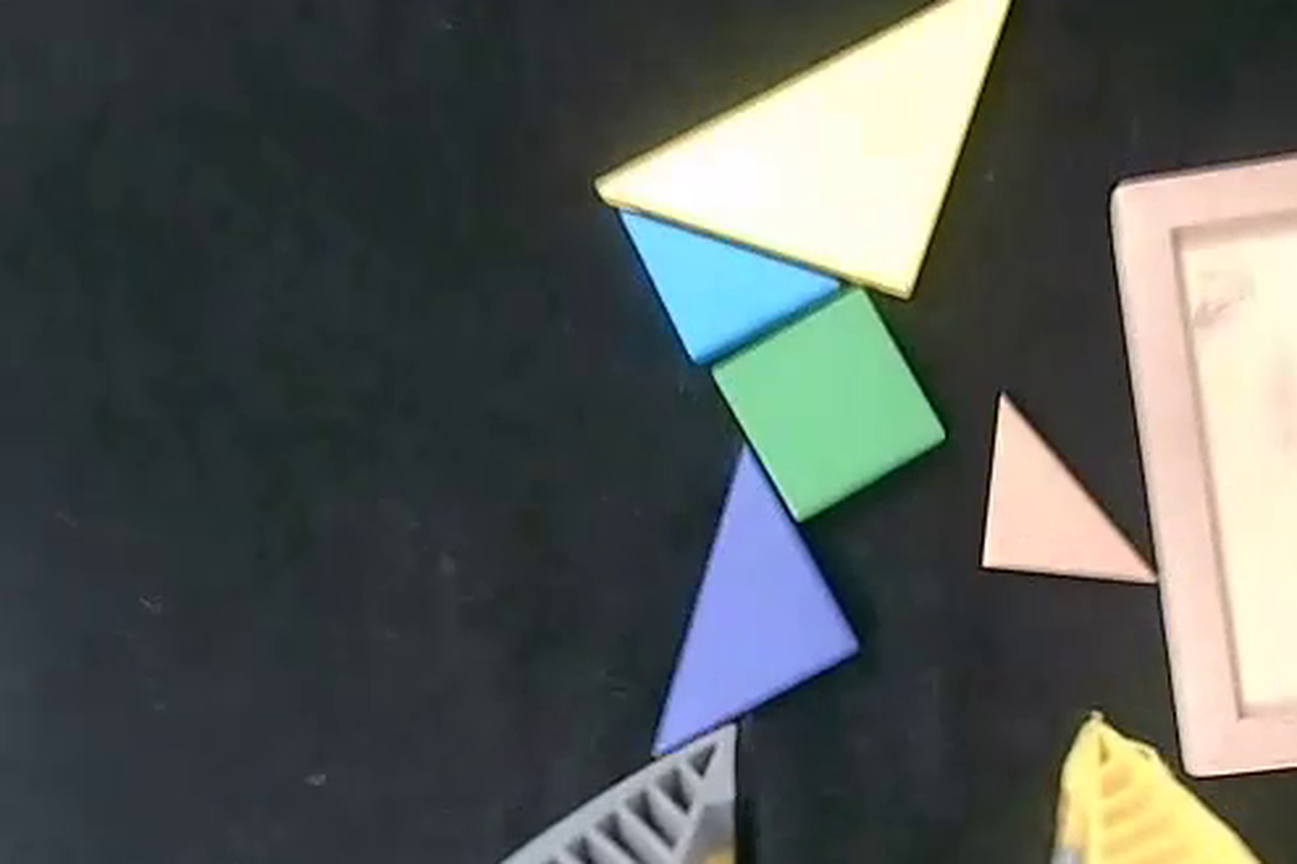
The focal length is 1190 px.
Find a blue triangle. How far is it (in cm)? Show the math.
Pixel: (715, 282)
Opposite edges: (694, 362), (733, 245)
Size in the image = √((733 - 694)² + (362 - 245)²) = 123 px
Real size ≈ 2.5 cm
Distance = focal length · real size / size in the image = 1190 · 2.5 / 123 = 24.2 cm
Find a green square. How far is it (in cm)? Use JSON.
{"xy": [828, 400], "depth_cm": 24.3}
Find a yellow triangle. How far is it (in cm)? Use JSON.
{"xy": [828, 143], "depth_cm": 24.4}
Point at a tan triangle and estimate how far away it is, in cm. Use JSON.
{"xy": [1051, 510], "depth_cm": 24.1}
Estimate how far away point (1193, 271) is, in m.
0.242
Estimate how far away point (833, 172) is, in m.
0.244
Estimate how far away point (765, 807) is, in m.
0.253
